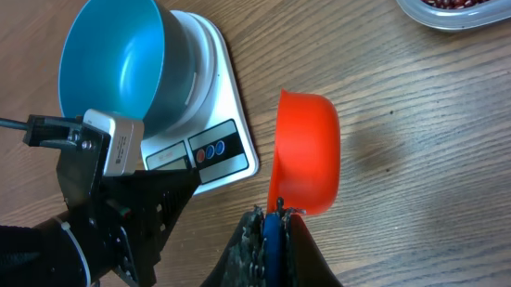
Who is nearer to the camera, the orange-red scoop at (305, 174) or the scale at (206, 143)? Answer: the orange-red scoop
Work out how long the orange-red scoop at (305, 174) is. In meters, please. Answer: 0.053 meters
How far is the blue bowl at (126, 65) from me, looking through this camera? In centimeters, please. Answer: 36.9 centimeters
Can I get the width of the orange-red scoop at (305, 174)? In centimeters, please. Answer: 2.9 centimeters
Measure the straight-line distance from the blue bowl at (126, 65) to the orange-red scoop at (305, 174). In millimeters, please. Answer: 326 millimeters
